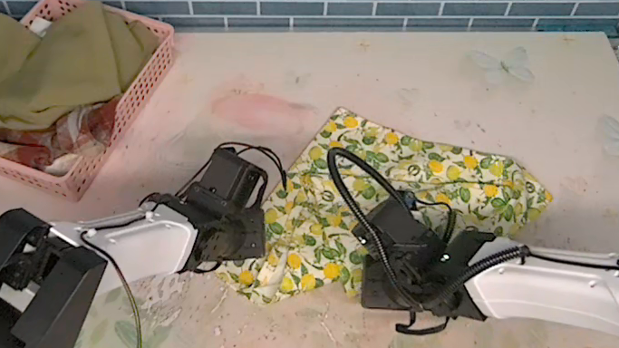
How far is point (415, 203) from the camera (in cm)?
85.5
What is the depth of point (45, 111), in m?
0.996
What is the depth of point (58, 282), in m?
0.483
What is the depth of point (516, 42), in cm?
123.7
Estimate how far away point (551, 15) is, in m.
1.263
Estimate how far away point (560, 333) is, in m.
0.891
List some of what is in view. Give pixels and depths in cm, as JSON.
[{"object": "red patterned skirt", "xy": [82, 130], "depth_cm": 93.0}]
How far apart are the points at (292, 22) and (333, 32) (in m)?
0.083
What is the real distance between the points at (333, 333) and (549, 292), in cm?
38.5
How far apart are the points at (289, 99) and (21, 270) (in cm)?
66.6
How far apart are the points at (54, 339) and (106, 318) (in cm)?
44.0
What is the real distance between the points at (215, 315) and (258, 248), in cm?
12.3
